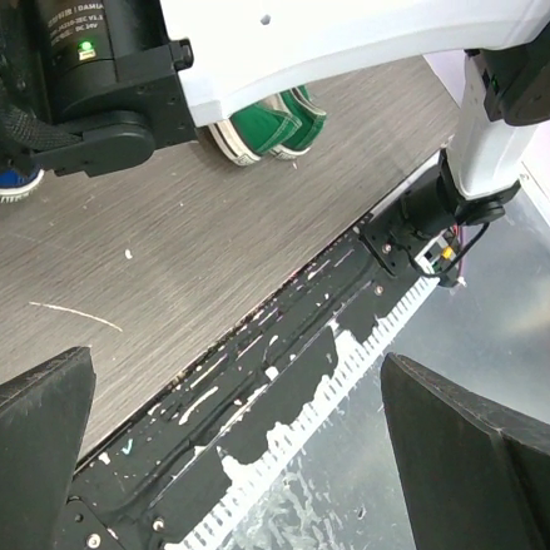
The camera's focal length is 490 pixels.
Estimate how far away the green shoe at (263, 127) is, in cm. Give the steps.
Real span ≈ 8.1 cm
Edge pixels: (220, 149), (292, 114)
Apparent span = √((292 − 220)² + (149 − 114)²) = 80 px
Depth = focal length × real span ÷ apparent span = 490 × 8.1 ÷ 80 = 49.6 cm
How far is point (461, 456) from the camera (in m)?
0.10
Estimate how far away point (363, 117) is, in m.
0.65
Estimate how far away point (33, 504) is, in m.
0.10
